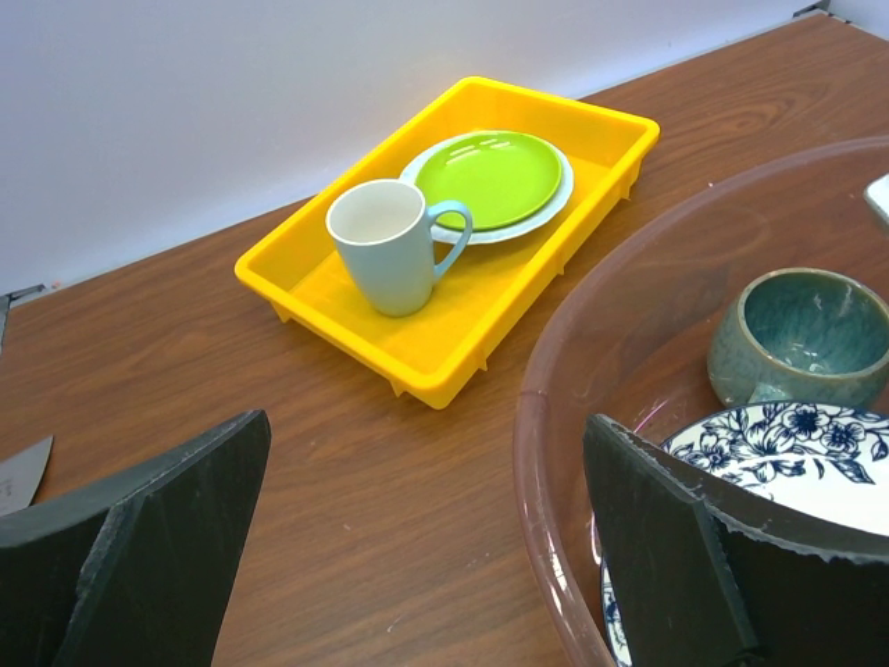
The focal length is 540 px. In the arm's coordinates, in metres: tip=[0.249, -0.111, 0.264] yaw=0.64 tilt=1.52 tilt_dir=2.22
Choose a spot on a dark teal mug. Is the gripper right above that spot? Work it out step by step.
Dark teal mug: pixel (803, 334)
Spot straight below the gripper: (501, 620)
Offset right in the picture ≈ 0.240 m
Offset up in the picture ≈ 0.179 m
Picture right, in the arm's axes = (cos(yaw), sin(yaw)) = (cos(0.64), sin(0.64)) = (0.802, 0.597)
Picture up, in the arm's axes = (-sin(yaw), cos(yaw)) = (-0.597, 0.802)
Move = offset right × picture right + offset up × picture up = 0.240 × (0.802, 0.597) + 0.179 × (-0.597, 0.802) = (0.086, 0.287) m
New position = tip + move = (0.249, -0.111) + (0.086, 0.287) = (0.335, 0.176) m
Distance to move = √(0.086² + 0.287²) = 0.300 m
Lined up (within 0.02 m)? 0.300 ≥ 0.02, so no
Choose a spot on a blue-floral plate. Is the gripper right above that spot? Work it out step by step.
Blue-floral plate: pixel (813, 457)
Spot straight below the gripper: (501, 620)
Offset right in the picture ≈ 0.186 m
Offset up in the picture ≈ 0.062 m
Picture right, in the arm's axes = (cos(yaw), sin(yaw)) = (cos(0.64), sin(0.64)) = (0.802, 0.597)
Picture up, in the arm's axes = (-sin(yaw), cos(yaw)) = (-0.597, 0.802)
Move = offset right × picture right + offset up × picture up = 0.186 × (0.802, 0.597) + 0.062 × (-0.597, 0.802) = (0.112, 0.161) m
New position = tip + move = (0.249, -0.111) + (0.112, 0.161) = (0.361, 0.050) m
Distance to move = √(0.112² + 0.161²) = 0.196 m
Lined up (within 0.02 m)? 0.196 ≥ 0.02, so no
